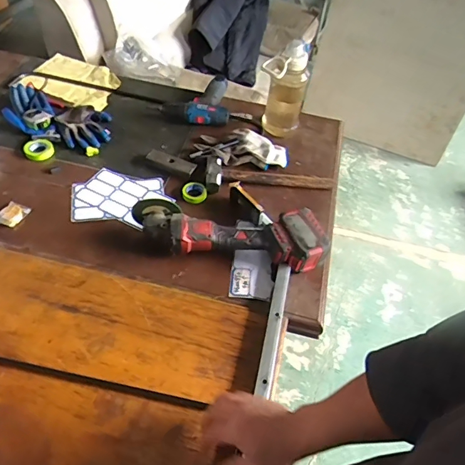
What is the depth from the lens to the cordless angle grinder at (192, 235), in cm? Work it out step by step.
Edge pixels: (144, 231), (328, 242)
Physical size across the line of sight ≈ 38.2 cm
Size in pixels = √((328 − 144)² + (242 − 231)²) = 184 px
Focal length ≈ 440 px
Distance from the camera = focal length × physical size / size in pixels = 440 × 38.2 / 184 = 91.3 cm
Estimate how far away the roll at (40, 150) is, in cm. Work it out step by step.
Edge pixels: (22, 150), (54, 150)
Physical size across the line of sight ≈ 7.9 cm
Size in pixels = 54 − 22 = 32 px
Distance from the camera = focal length × physical size / size in pixels = 440 × 7.9 / 32 = 108.6 cm
